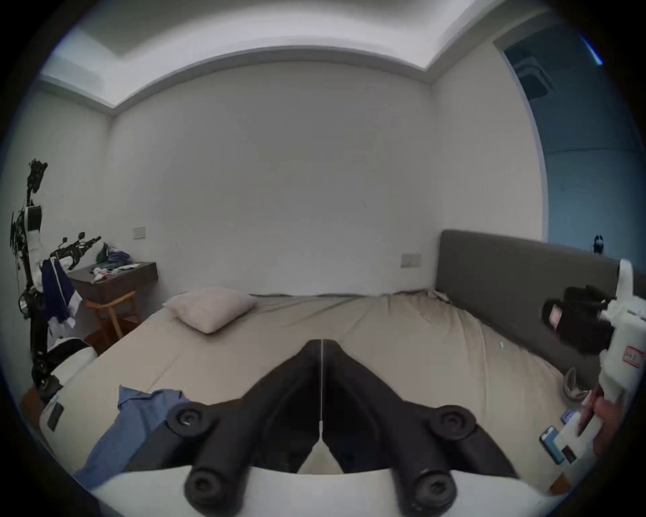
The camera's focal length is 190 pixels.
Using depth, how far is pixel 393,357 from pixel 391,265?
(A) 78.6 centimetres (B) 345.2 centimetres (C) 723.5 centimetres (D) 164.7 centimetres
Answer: (A) 78.6 centimetres
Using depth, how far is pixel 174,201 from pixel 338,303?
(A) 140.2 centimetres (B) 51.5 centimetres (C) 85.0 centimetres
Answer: (A) 140.2 centimetres
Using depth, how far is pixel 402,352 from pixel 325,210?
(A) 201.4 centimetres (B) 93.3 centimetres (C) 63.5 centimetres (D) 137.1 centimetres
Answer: (B) 93.3 centimetres
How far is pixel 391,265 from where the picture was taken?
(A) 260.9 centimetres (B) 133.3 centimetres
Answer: (B) 133.3 centimetres
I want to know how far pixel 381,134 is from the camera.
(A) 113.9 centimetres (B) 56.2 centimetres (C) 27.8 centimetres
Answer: (A) 113.9 centimetres
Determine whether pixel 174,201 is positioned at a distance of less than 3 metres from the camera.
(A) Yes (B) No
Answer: (A) Yes
